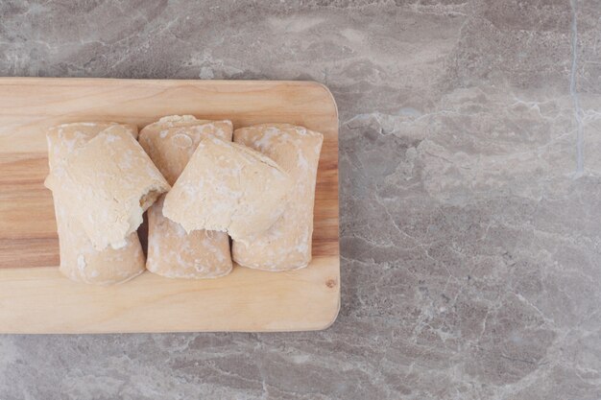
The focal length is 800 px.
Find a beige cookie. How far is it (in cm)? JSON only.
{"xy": [164, 230], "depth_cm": 51.5}
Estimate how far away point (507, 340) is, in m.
0.584
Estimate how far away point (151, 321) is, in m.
0.543
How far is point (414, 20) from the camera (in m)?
0.568
